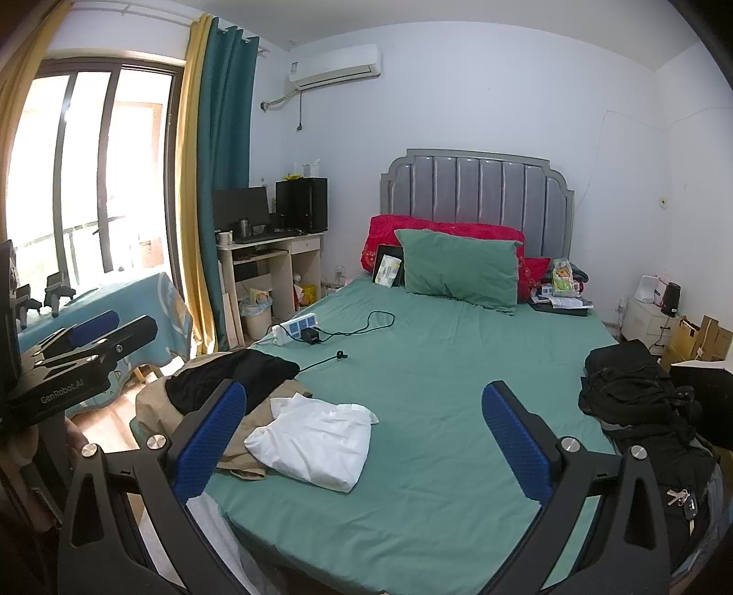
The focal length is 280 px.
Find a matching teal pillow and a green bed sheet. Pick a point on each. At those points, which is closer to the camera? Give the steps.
Matching teal pillow: at (467, 269), depth ≈ 133.9 cm
Green bed sheet: at (436, 511), depth ≈ 38.2 cm
Depths: 38.2 < 133.9
Answer: green bed sheet
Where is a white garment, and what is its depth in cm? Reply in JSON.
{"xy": [316, 440], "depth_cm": 49.6}
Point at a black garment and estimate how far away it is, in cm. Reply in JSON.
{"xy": [260, 372], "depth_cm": 62.6}
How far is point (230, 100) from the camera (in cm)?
147.1
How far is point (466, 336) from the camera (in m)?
1.03
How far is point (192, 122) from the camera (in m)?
1.20
